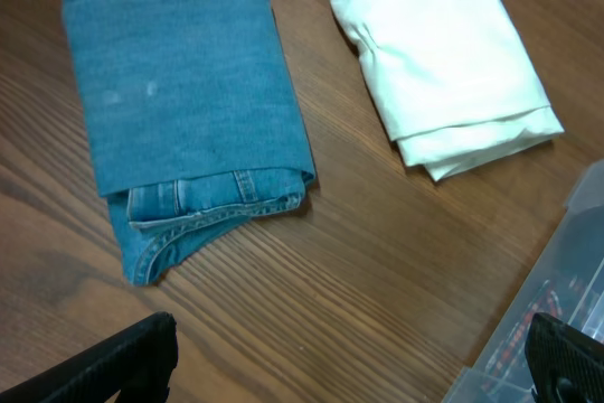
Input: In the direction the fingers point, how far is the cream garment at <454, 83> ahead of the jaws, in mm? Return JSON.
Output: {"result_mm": 295}
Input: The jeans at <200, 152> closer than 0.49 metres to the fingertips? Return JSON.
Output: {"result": true}
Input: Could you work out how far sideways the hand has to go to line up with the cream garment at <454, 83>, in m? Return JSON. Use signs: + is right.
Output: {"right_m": 0.097}
